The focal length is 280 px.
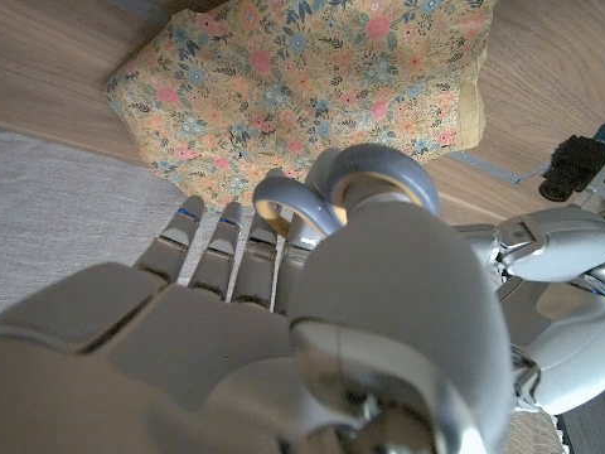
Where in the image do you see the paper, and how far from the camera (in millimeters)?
[314,76], 320 millimeters

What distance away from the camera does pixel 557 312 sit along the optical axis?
0.184 metres

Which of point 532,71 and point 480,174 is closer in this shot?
point 532,71

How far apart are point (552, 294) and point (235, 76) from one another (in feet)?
1.119

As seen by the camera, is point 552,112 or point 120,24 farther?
point 552,112

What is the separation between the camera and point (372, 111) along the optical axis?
0.367 m

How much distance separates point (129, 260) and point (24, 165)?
0.199 metres

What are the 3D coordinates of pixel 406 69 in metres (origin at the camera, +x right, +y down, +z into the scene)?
(0.109, -0.153, 0.305)

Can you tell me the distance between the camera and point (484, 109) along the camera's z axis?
1.427 feet

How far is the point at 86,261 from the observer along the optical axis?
39.8 cm

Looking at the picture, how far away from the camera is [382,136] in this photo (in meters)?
0.408

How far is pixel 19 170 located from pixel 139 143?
8.12 inches

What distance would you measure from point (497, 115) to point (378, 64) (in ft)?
0.855

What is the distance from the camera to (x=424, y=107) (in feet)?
1.250

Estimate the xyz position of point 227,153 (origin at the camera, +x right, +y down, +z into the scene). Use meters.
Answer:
(-0.111, -0.100, 0.412)

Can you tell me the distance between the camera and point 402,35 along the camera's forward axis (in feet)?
0.909

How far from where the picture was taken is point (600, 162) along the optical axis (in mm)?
210

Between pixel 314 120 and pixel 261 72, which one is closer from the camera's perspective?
pixel 261 72
